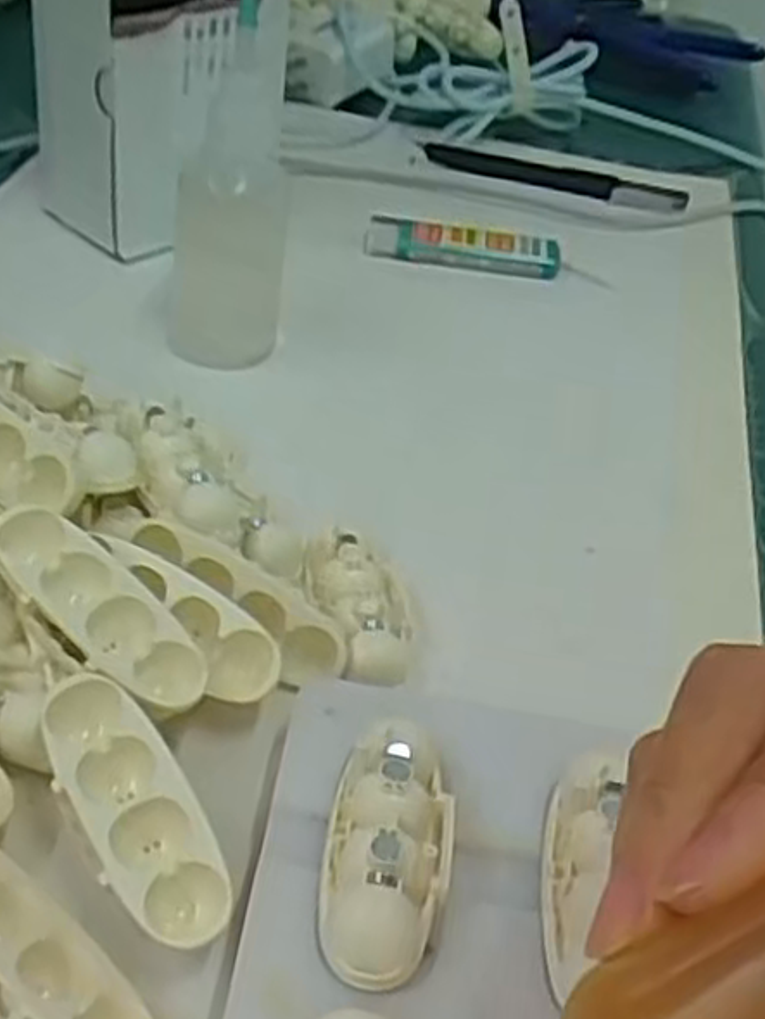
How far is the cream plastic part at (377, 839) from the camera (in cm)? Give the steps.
Edge pixels: (406, 722), (366, 993)
Real span ≈ 5.6 cm
Apparent span = √((406 - 366)² + (993 - 722)²) = 274 px
Focal length ≈ 1190 px
Distance = focal length · real span / apparent span = 1190 · 5.6 / 274 = 24.3 cm
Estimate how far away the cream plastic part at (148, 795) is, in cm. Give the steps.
Edge pixels: (66, 678), (204, 947)
Real span ≈ 6.5 cm
Apparent span = √((204 - 66)² + (947 - 678)²) = 302 px
Distance = focal length · real span / apparent span = 1190 · 6.5 / 302 = 25.6 cm
